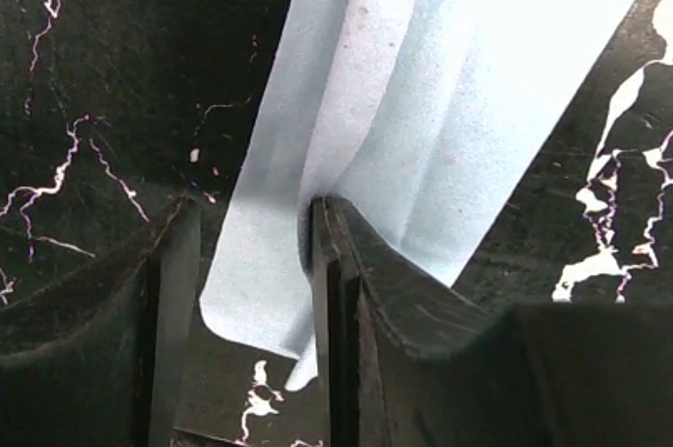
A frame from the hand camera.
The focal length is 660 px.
Operator: Where is the light blue cloth located at (440, 112) left-right relative to the gripper fingers, and how far? Round it.
Robot: 0.04 metres to the right
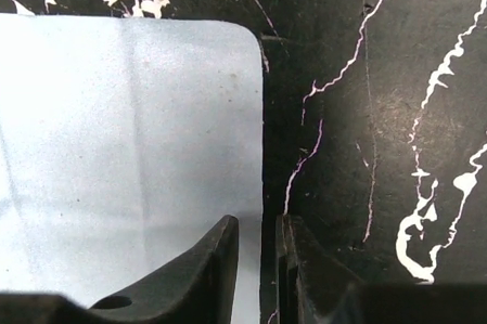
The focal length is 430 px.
Operator: Where is the light blue cloth located at (93, 150) left-right relative to the gripper fingers, and how far? Round it.
Robot: 0.06 metres to the left
